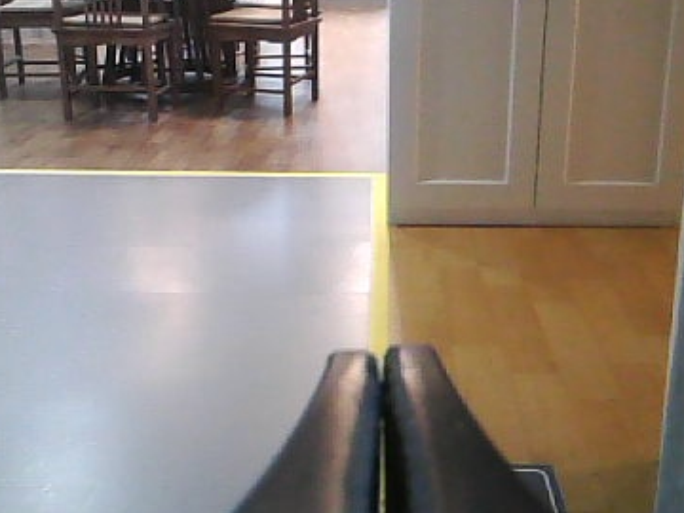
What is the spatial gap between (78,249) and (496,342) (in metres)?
1.28

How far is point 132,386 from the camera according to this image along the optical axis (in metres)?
2.06

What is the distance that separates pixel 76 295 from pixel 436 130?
3.660 ft

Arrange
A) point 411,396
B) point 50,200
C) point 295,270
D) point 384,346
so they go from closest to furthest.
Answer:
point 411,396 < point 384,346 < point 295,270 < point 50,200

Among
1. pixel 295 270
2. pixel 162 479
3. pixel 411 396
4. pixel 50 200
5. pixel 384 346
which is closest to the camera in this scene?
pixel 411 396

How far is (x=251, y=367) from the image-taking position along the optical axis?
2121mm

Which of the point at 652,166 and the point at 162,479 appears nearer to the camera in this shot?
the point at 162,479

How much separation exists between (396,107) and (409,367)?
2675mm

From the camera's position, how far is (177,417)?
6.395 feet

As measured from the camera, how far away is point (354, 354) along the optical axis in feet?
0.37

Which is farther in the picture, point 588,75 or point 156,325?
point 588,75

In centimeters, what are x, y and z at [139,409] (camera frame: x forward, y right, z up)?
(198.2, -41.6, -31.2)

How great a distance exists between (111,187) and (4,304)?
0.91m

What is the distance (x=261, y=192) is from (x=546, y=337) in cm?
131.0

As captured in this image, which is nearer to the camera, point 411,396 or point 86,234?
point 411,396

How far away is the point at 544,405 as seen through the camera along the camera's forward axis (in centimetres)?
194.1

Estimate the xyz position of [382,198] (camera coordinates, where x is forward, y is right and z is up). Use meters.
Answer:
(3.103, 0.134, 0.192)

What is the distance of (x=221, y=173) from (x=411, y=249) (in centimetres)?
96.8

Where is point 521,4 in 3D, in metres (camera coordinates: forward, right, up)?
(2.625, 0.514, 0.722)

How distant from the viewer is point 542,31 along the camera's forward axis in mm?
2653

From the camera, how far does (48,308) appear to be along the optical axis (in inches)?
95.17

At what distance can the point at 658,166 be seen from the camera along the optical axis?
9.273ft

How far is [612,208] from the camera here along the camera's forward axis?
9.425 ft
